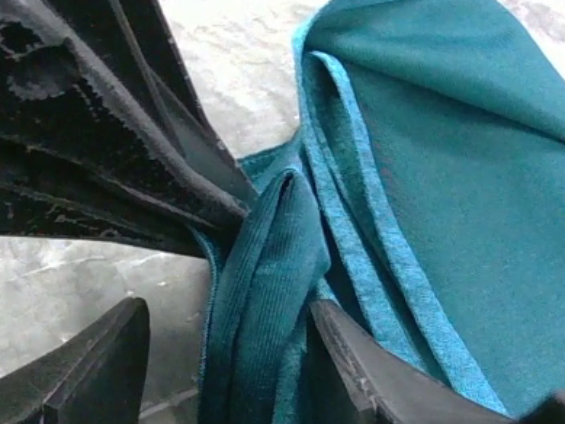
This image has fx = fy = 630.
Measured from the camera, the napkin near x=526, y=222 is 16.6 cm away.
From the viewpoint of this photo, the surface at x=414, y=376 is 9.3 cm away.
From the lens, the surface at x=481, y=198 is about 17.1 cm away.
Of the surface at x=92, y=115 and the surface at x=206, y=185, the one in front from the camera's view is the surface at x=92, y=115.
